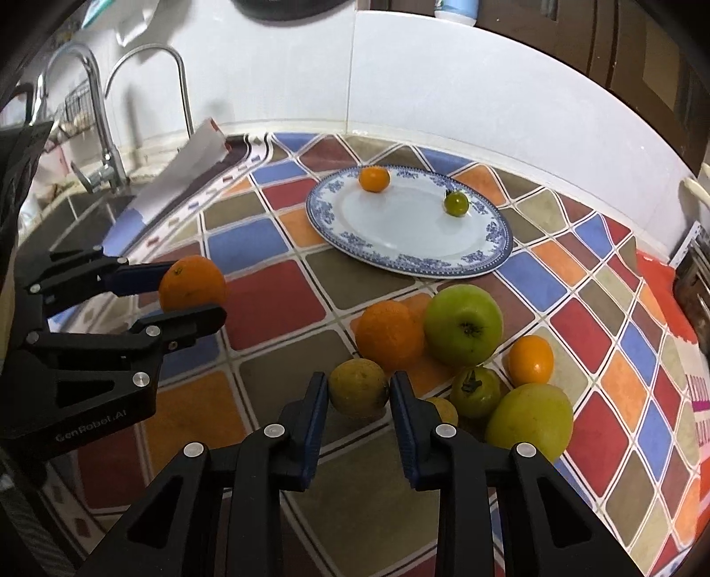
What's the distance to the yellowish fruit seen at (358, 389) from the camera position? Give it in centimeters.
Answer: Approx. 10.7cm
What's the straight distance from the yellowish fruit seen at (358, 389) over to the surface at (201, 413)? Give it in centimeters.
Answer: Approx. 10.2cm
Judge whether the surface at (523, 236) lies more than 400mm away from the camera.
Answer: No
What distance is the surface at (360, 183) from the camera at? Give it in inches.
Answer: Approx. 11.7in
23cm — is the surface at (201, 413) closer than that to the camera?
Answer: Yes
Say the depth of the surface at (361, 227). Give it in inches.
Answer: Approx. 10.0in
